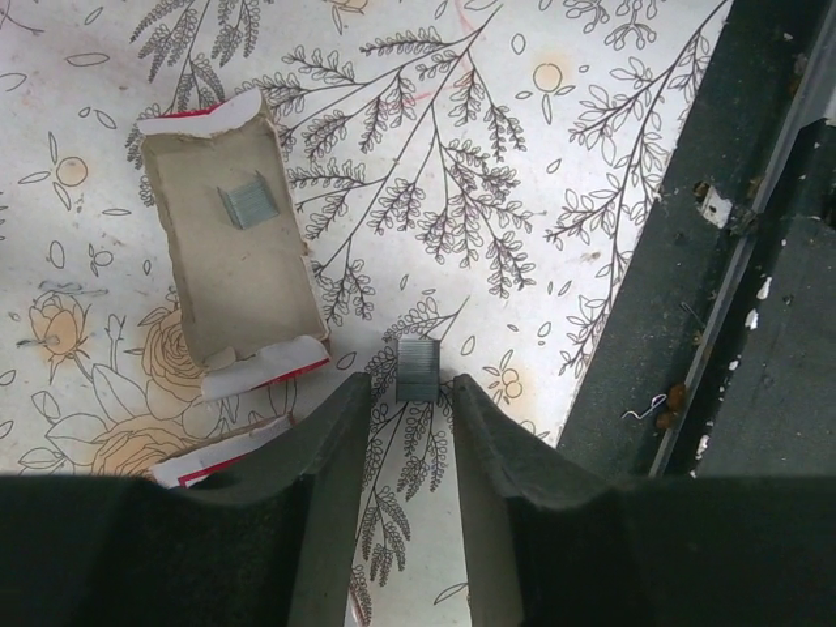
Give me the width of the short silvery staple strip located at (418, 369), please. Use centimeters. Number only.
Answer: 1.3
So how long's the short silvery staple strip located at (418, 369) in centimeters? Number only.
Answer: 1.9
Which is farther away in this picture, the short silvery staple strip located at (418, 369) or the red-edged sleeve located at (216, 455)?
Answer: short silvery staple strip
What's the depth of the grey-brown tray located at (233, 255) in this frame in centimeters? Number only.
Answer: 15.2
